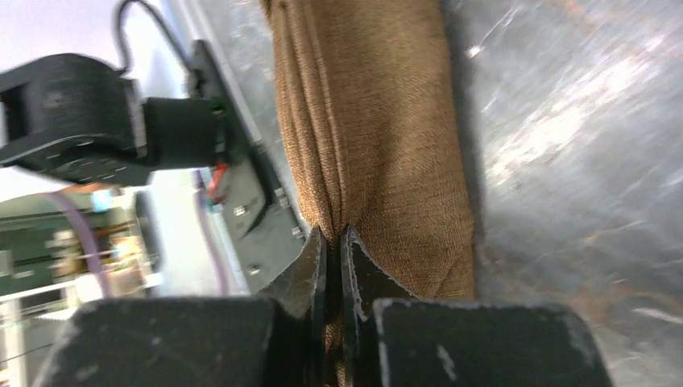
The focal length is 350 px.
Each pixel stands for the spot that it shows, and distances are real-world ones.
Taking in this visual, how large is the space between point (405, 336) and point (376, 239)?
0.364 feet

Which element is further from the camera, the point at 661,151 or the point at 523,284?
the point at 523,284

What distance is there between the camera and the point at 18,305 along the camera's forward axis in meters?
2.770

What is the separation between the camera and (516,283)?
0.140m

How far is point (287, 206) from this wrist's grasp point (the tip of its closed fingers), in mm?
123

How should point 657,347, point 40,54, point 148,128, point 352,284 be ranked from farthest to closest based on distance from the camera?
point 40,54 > point 148,128 > point 657,347 > point 352,284

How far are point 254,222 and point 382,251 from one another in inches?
6.94

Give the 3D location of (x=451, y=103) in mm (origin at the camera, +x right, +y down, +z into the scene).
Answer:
(46, -37, 142)

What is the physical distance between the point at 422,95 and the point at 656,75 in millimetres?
72

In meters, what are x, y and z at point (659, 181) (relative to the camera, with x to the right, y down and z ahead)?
(0.096, -0.004, 0.104)

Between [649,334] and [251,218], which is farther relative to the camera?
[251,218]

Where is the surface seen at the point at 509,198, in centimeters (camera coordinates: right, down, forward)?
(6.8, 0.2, 13.8)

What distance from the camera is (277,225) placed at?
0.909 feet

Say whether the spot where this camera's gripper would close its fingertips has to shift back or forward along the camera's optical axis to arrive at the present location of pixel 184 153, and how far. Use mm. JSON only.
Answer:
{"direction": "forward", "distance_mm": 139}

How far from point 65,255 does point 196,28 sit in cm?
451.7

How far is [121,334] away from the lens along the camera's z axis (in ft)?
0.106

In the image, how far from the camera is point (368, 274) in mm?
92

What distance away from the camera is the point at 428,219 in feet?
0.465

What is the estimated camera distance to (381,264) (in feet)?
0.466

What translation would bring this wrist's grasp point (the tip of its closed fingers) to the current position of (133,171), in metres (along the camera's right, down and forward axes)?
(-0.153, -0.034, 0.110)

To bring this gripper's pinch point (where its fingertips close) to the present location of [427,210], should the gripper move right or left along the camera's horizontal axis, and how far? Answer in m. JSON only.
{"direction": "right", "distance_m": 0.037}

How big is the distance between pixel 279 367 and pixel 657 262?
126 mm

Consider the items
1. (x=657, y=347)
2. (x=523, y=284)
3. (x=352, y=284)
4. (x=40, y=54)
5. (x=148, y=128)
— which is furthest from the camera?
(x=40, y=54)

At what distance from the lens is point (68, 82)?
0.741ft

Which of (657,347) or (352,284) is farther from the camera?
(657,347)

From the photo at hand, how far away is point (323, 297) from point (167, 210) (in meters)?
0.523

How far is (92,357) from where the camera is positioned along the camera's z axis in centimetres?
3.1
